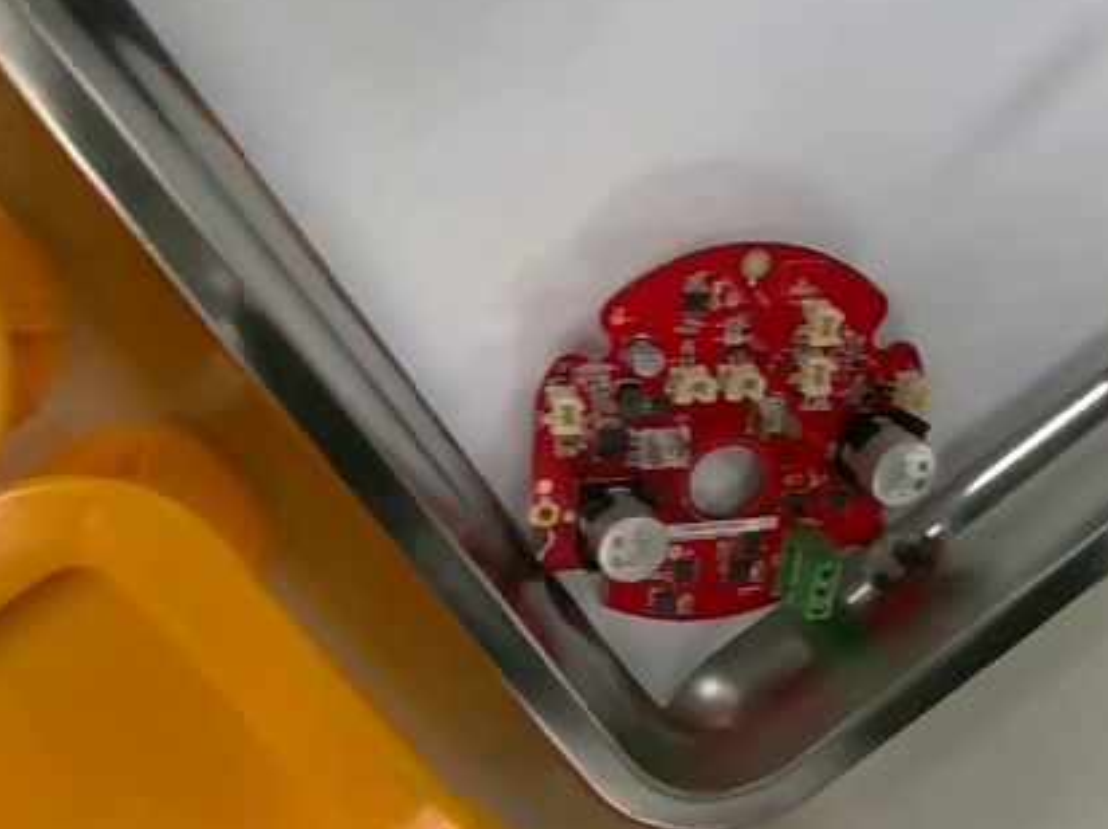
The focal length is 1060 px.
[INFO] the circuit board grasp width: 9 cm
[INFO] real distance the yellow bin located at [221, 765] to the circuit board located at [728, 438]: 14 cm
